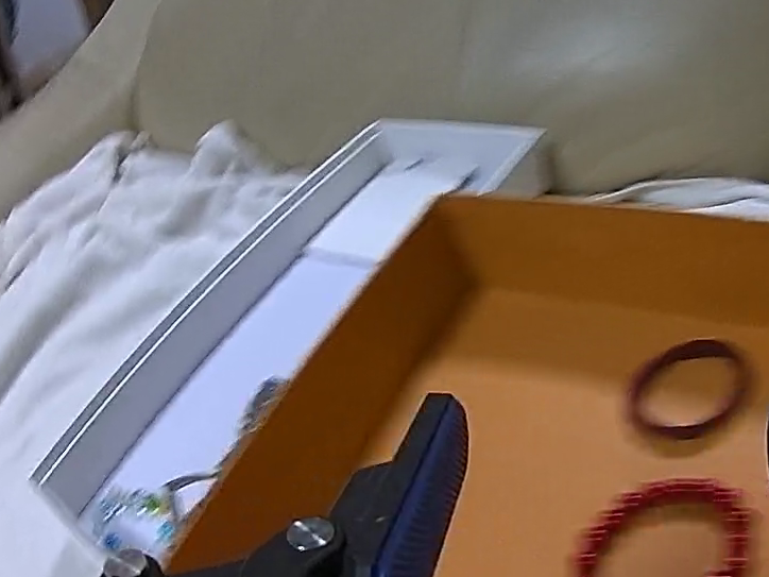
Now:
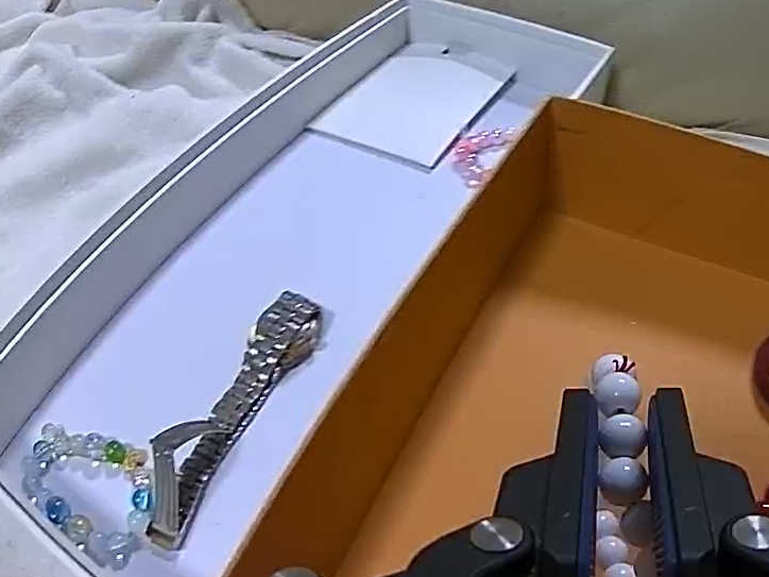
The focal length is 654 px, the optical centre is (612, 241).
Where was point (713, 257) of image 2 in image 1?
[611, 301]
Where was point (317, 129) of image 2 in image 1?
[312, 248]
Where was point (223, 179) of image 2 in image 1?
[235, 299]
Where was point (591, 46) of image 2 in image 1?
[521, 133]
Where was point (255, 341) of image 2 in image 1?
[245, 416]
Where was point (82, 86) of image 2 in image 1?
[136, 245]
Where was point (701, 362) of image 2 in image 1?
[582, 395]
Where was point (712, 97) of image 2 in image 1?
[646, 151]
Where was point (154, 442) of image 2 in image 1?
[167, 489]
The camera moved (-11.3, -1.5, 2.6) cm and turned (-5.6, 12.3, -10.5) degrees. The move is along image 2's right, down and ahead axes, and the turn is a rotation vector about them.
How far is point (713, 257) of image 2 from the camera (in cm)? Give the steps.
Match in image 1: (611, 301)
Lens distortion: small
With the camera's turn undone = (611, 301) rotated by (5.6, -12.3, 10.5) degrees = (464, 223)
Disparity in x = 464 - 713 = -249 px
Pixels from centre = 464 - 612 = -148 px
Depth = (focal length * move right - pixels from centre * move ahead) / disparity = (654 * (-11.3) - (-148) * 2.6) / (-249) = (-7390.2 - (-384.8)) / (-249) = -7005.4 / (-249) = 28.1 cm
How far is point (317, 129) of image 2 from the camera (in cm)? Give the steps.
Match in image 1: (312, 248)
Lens distortion: too large to triangulate
Depth by eye: about 30.8 cm
